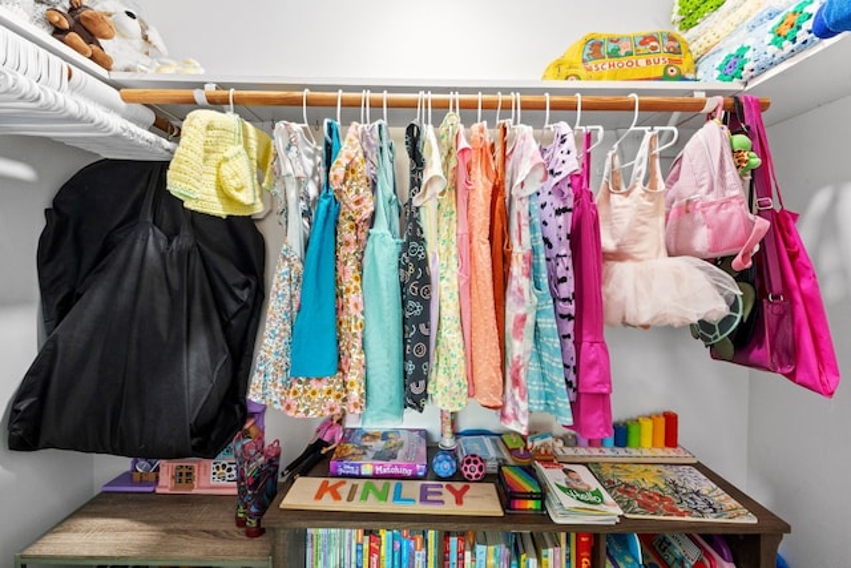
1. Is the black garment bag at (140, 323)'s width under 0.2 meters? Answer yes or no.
No.
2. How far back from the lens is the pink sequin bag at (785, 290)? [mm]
998 millimeters.
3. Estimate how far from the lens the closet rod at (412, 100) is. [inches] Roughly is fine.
42 inches.
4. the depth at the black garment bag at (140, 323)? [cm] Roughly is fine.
122 centimeters.
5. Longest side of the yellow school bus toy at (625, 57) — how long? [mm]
330 millimeters.
